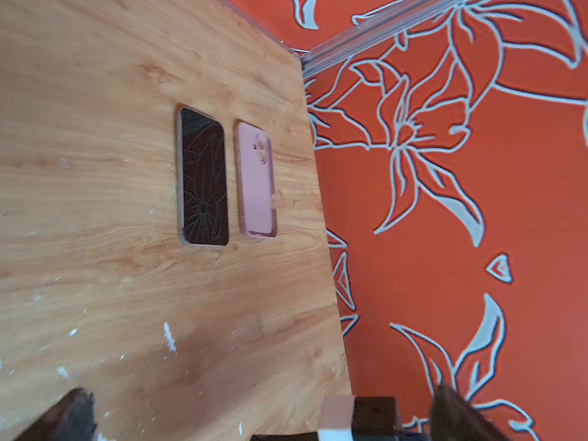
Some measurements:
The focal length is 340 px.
> Which way does the phone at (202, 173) travel if it's shoved outward, away from the photo's middle, left or right?
Options: left | right
left
> In photo terms, if a rope tied to the phone is pulled rightwards, does the phone move toward the centre or away from the centre?
Options: toward the centre | away from the centre
toward the centre
